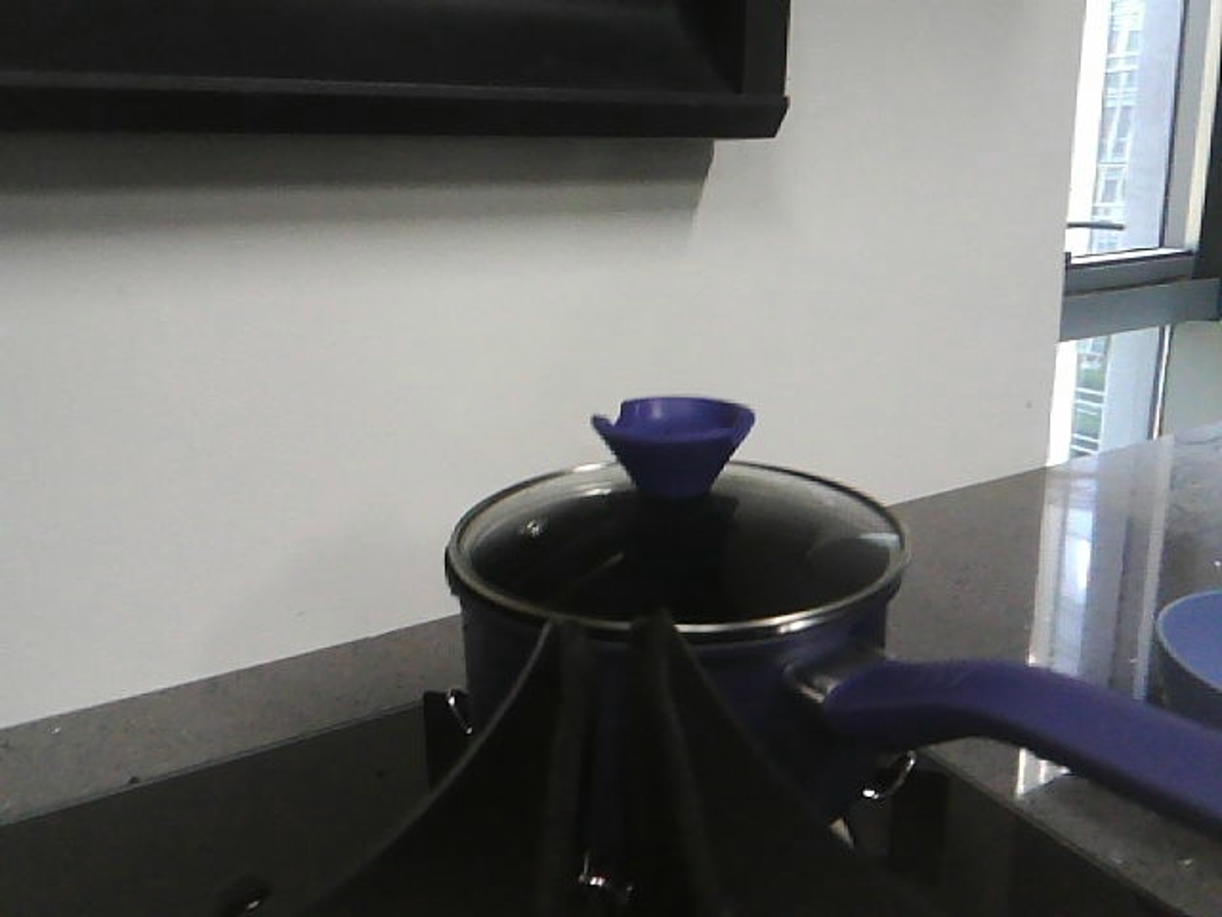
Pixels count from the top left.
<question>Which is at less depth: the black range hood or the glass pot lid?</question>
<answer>Should be the glass pot lid.</answer>
